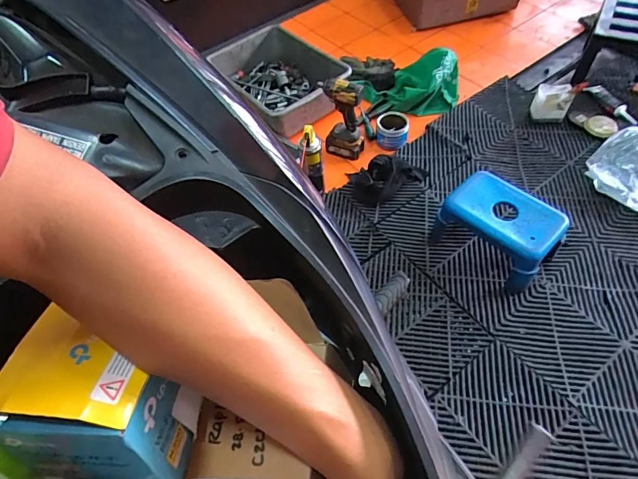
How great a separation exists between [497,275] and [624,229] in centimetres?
39.7

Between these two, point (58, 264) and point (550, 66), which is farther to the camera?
point (550, 66)

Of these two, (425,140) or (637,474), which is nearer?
(637,474)

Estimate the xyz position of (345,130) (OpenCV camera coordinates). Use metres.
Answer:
(0.084, -0.339, 1.267)

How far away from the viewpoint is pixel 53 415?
0.211 meters

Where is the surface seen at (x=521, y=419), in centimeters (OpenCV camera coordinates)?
(42.5, 37.8, 85.1)

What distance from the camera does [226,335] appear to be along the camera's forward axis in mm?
217

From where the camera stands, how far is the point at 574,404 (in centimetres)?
85.7

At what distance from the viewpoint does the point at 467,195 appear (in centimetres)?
101.0

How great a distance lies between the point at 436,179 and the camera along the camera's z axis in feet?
4.113

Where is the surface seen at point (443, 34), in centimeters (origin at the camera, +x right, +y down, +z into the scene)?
(52.7, -87.0, 172.3)

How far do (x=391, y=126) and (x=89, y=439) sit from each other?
128.3cm

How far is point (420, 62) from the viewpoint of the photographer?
1513mm

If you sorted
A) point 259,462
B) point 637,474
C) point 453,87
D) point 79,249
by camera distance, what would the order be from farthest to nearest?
point 453,87 → point 637,474 → point 259,462 → point 79,249

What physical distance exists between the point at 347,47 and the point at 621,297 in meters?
1.376

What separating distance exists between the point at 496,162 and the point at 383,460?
4.010 ft

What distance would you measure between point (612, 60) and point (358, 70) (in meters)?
0.928

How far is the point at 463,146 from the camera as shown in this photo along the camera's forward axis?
133.4cm

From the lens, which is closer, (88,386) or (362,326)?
(88,386)

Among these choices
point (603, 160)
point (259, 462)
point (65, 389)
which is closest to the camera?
point (65, 389)

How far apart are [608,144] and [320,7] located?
46.73 inches

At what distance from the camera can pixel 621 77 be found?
151.5cm

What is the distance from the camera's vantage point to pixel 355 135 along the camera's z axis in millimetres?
1268
